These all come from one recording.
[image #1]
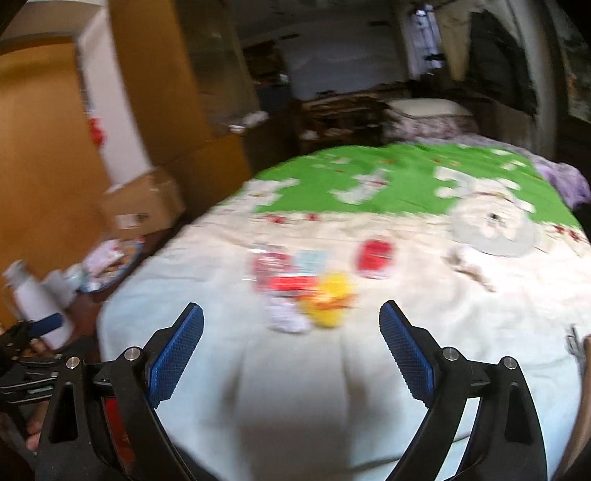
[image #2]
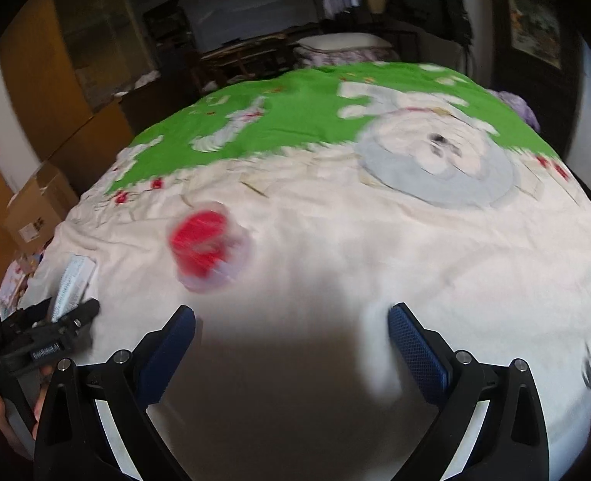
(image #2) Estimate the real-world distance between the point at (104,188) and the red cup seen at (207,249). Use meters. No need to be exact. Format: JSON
{"answer_m": 0.37}
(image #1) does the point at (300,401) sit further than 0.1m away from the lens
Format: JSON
{"answer": true}
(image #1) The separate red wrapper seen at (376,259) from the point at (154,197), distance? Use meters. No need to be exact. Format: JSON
{"answer_m": 0.95}
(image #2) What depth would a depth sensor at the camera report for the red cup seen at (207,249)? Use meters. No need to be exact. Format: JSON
{"answer_m": 0.12}
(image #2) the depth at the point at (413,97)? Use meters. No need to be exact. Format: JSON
{"answer_m": 0.27}
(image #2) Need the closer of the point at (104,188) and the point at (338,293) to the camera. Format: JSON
{"answer": "point at (338,293)"}
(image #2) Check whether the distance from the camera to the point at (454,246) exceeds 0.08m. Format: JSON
{"answer": true}
